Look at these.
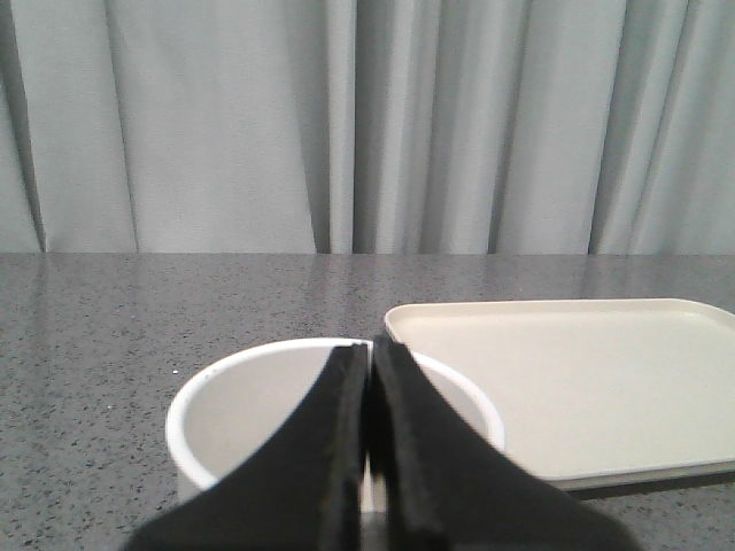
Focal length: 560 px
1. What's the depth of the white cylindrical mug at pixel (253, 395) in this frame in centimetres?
19.1 centimetres
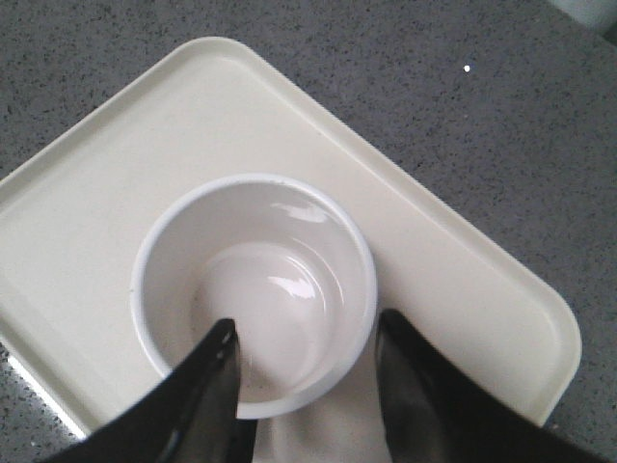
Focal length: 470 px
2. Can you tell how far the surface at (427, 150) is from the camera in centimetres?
31.7 centimetres
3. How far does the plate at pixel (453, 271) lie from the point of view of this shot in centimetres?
28.6 centimetres
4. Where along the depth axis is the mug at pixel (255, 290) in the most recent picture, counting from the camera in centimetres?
27.3 centimetres
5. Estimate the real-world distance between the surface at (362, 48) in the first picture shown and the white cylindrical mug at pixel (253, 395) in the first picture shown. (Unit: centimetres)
51.2 centimetres
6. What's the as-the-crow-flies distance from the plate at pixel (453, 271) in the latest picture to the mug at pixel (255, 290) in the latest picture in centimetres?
11.9 centimetres
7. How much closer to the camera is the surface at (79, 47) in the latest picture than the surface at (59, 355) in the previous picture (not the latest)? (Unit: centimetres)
5.1 centimetres
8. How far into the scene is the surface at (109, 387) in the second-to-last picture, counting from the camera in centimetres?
33.6 centimetres
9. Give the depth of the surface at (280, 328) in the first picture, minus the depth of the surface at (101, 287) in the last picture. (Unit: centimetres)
16.8 centimetres
